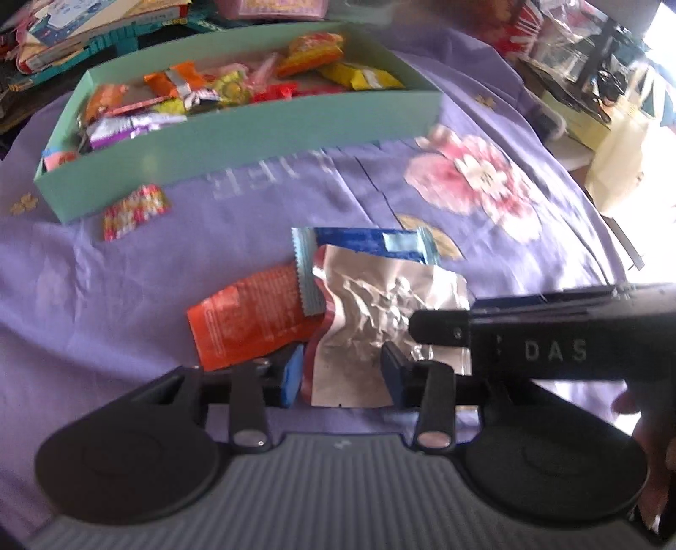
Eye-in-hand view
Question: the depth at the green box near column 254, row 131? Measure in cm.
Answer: ~22.6 centimeters

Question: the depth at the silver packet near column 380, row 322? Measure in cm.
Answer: ~15.5 centimeters

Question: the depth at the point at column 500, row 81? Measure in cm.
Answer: ~43.9 centimeters

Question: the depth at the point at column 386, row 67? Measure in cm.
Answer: ~32.6 centimeters

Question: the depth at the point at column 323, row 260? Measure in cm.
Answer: ~15.9 centimeters

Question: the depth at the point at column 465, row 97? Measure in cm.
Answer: ~39.3 centimeters

